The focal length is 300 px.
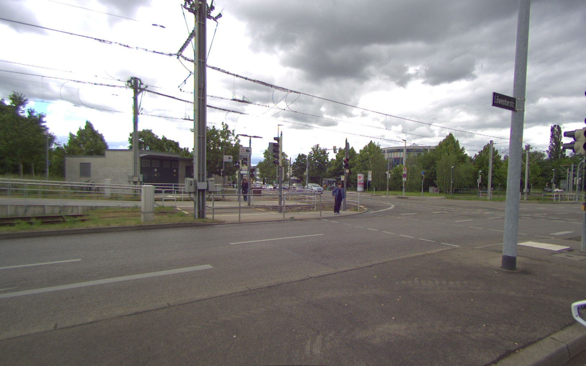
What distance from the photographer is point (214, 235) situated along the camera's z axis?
26.8ft

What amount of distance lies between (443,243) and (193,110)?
9183mm

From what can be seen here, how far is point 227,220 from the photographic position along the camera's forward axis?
35.4 ft

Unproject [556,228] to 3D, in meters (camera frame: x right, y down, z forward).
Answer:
(9.29, 1.48, 10.68)

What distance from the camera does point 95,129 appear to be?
42.0 meters

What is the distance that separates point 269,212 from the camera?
45.9 feet

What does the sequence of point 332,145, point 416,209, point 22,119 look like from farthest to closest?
point 332,145
point 22,119
point 416,209

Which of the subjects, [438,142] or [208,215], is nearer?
[208,215]

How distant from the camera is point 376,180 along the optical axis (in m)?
62.0

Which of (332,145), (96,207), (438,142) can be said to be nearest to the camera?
(96,207)

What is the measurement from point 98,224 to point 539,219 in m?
17.2

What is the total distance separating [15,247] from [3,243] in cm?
69

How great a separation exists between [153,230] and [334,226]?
18.5 ft

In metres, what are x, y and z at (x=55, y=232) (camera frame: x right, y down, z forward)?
(-6.34, 1.21, 7.94)

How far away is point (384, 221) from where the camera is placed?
38.9ft

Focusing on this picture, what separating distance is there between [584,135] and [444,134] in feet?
220

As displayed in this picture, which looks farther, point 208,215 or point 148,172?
point 148,172

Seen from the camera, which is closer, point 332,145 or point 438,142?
point 332,145

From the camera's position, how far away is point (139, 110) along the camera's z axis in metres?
19.7

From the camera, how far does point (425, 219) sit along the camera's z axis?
1266 cm

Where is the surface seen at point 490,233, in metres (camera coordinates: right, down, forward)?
(6.15, 1.45, 9.47)

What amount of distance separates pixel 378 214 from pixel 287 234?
24.5 ft

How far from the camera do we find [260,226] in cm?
995
